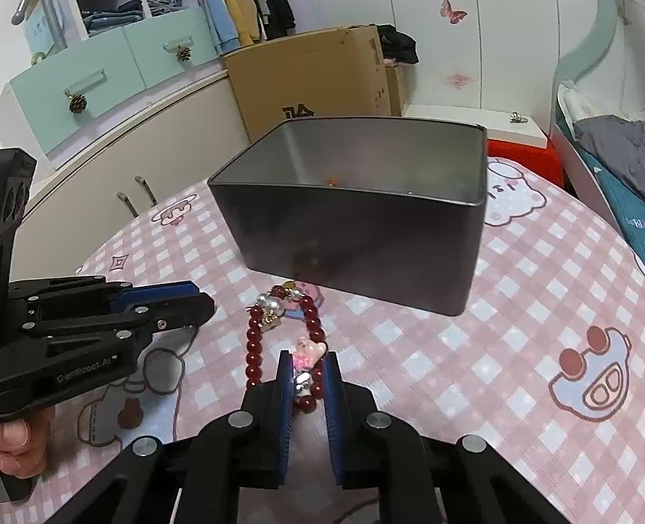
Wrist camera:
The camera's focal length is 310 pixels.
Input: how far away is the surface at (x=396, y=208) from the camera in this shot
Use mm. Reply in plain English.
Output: The depth of the surface at (x=396, y=208) is 121 mm.
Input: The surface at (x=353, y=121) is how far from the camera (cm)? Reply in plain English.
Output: In this image, the depth of the surface at (x=353, y=121) is roughly 19.3 cm.
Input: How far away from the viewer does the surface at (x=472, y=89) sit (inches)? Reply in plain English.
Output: The depth of the surface at (x=472, y=89) is 46.6 in.
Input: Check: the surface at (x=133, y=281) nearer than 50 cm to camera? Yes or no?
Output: Yes.
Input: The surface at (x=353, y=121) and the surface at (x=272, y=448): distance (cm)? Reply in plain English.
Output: The real-world distance between the surface at (x=353, y=121) and the surface at (x=272, y=448) is approximately 19.2 cm.
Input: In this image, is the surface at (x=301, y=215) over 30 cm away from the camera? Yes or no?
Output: No.
